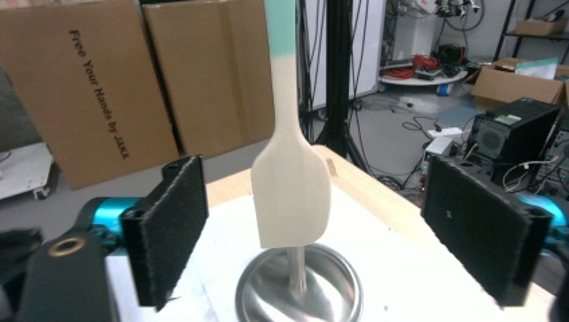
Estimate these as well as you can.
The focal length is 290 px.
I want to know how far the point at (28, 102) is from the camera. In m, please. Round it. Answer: 1.38
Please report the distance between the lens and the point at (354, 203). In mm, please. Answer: 470
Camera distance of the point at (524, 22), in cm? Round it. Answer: 229
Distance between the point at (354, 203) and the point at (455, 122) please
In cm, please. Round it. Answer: 202
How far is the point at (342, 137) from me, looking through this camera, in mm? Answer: 1414
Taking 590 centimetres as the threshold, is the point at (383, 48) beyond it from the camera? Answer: No.
